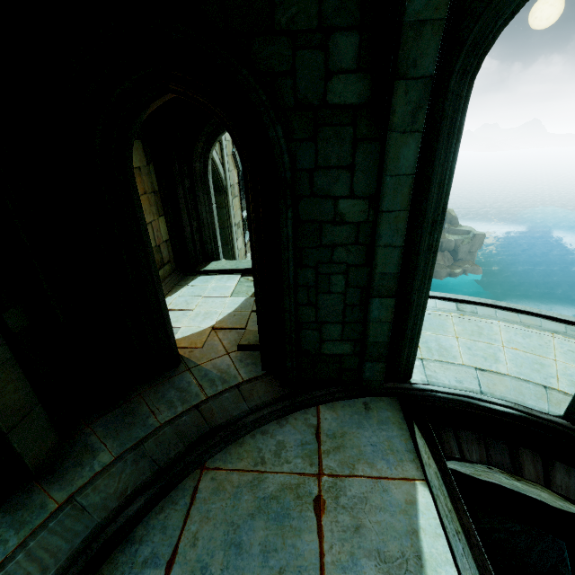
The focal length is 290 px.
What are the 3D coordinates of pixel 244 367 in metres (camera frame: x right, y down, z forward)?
(-0.85, 1.60, 5.71)

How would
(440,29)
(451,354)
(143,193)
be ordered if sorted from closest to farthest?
(440,29) → (451,354) → (143,193)

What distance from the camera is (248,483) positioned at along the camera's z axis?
3803mm

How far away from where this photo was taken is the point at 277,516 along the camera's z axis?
346cm

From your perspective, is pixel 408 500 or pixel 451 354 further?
pixel 451 354

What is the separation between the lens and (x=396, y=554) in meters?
3.10

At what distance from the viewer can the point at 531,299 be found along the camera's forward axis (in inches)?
1903

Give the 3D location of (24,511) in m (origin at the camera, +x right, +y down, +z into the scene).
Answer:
(-3.23, 2.76, 3.54)

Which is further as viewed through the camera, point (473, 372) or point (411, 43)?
point (473, 372)

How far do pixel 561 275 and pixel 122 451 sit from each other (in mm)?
82022

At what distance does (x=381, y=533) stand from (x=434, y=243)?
3.67 metres

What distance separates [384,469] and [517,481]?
1989mm

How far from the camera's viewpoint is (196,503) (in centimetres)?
361

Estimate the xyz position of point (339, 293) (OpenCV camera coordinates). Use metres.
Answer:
(0.77, 0.09, 4.27)

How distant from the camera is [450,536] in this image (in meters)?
3.36

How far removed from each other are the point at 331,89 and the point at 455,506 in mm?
5246

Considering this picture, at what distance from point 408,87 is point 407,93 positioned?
54 mm

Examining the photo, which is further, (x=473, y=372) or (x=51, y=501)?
(x=473, y=372)

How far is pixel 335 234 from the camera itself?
3889 mm

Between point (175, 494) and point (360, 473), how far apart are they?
2.44m

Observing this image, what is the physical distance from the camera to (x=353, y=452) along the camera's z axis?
4.14m

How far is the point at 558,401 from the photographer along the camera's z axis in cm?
474

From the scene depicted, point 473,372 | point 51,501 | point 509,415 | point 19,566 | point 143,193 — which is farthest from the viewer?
point 143,193
